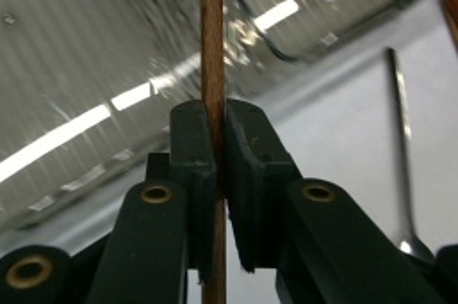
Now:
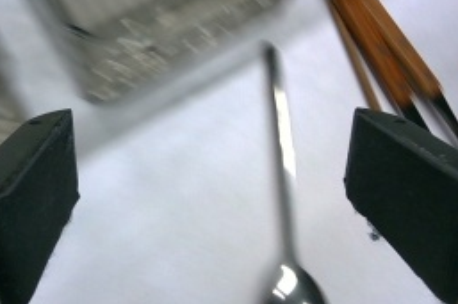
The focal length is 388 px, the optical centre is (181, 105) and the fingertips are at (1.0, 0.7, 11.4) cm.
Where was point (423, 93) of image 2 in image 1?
out of view
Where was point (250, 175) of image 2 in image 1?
[375, 163]
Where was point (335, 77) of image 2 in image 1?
[447, 77]
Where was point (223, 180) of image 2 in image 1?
[354, 166]
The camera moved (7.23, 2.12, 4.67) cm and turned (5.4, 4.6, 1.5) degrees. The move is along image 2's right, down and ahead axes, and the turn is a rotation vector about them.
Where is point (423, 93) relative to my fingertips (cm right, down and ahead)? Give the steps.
Same point in image 1: out of view, so can't triangulate
Depth by eye ≈ 25.2 cm
Right of the camera = (x − centre x) × depth ÷ focal length = (423 − 181) × 25.2 ÷ 388 = 15.7 cm
Down from the camera = (y − centre y) × depth ÷ focal length = (93 − 105) × 25.2 ÷ 388 = -0.8 cm
Offset = (right, down, depth) − fingertips = (15.7, -0.8, 25.2) − (1.0, 0.7, 11.4) = (14.7, -1.5, 13.8) cm
Between the fingers? no
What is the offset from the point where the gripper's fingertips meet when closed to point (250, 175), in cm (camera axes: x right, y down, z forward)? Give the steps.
Same point in image 1: (375, 163)
Lens distortion: small
With the camera's turn undone = (375, 163) rotated by (-5.4, -4.6, -1.5) degrees = (342, 194)
Disparity in x = 342 − 250 = 92 px
Pixels from centre = 342 − 181 = 161 px
Depth = (focal length × move right − pixels from centre × move ahead) ÷ disparity = (388 × 7.23 − 161 × 4.67) ÷ 92 = (2805.24 − 751.87) ÷ 92 = 2053.37 ÷ 92 = 22.3 cm
Right of the camera = (x − centre x) × depth ÷ focal length = (250 − 181) × 22.3 ÷ 388 = 4.0 cm
Down from the camera = (y − centre y) × depth ÷ focal length = (175 − 105) × 22.3 ÷ 388 = 4.0 cm
Offset = (right, down, depth) − fingertips = (4.0, 4.0, 22.3) − (1.0, 0.7, 11.4) = (3.0, 3.3, 10.9) cm
Between the fingers? no
